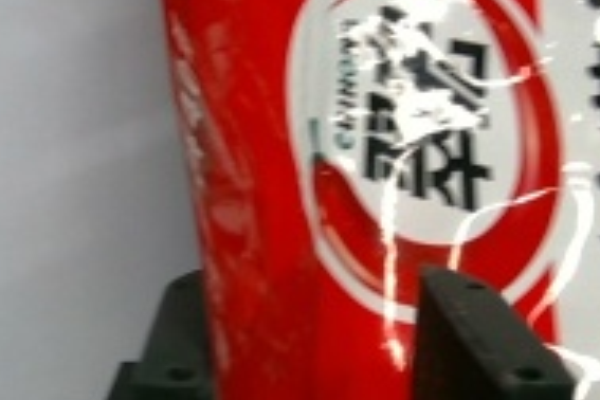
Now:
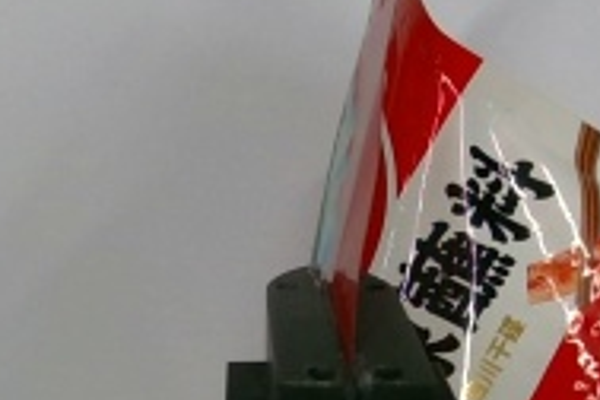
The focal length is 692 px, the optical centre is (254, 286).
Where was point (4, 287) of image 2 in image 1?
out of view
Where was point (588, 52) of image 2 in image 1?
out of view
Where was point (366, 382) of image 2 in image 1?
on the gripper
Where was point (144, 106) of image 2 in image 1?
out of view
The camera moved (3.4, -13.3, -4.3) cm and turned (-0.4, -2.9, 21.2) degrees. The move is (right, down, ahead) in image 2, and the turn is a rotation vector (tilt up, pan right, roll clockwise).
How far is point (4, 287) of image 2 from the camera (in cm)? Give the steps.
Match in image 1: out of view, so can't triangulate
Depth ≈ 22.5 cm
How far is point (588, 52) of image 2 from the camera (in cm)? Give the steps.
Match in image 1: out of view, so can't triangulate
Depth ≈ 24.3 cm
